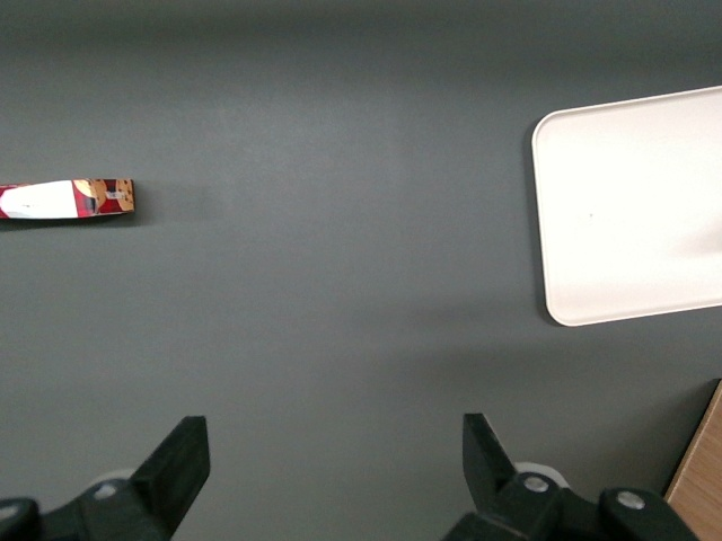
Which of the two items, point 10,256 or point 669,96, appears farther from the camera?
point 10,256

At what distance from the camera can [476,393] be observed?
577 millimetres

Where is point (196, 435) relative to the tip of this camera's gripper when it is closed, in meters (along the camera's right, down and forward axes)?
(-0.041, -0.002, -0.025)

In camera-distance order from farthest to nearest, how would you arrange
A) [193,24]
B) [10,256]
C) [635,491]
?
[10,256] > [193,24] > [635,491]

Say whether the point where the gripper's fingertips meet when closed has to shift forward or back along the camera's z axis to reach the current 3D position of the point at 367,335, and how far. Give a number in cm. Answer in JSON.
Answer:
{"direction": "forward", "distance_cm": 40.3}

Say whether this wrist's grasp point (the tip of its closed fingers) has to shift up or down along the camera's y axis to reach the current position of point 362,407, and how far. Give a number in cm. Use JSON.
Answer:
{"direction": "down", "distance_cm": 12.2}

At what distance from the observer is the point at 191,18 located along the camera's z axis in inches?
20.17

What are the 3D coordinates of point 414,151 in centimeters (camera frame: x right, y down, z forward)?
(6.1, -15.2, 53.3)

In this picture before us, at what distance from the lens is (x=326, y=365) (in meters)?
0.572

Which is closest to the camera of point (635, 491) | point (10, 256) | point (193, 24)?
point (635, 491)

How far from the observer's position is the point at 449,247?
0.549 m

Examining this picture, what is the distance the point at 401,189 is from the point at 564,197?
0.665 feet

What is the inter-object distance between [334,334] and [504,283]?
0.227m

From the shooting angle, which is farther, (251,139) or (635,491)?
(251,139)

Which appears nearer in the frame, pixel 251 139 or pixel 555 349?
pixel 251 139

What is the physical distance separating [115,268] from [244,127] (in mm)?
244

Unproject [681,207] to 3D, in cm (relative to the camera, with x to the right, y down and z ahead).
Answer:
(39.5, -8.5, 54.0)

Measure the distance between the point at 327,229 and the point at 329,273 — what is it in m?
0.055

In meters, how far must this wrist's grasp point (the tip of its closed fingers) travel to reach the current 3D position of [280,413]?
0.449

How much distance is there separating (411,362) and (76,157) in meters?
0.493

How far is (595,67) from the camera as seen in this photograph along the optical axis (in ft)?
1.697

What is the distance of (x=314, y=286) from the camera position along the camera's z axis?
21.94 inches

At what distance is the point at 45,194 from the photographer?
1.536 ft

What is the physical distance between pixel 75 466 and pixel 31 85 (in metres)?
0.495

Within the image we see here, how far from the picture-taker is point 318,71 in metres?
0.521

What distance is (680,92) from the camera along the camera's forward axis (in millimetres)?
520

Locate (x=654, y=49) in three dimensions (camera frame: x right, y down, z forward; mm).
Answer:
(343, -269, 514)
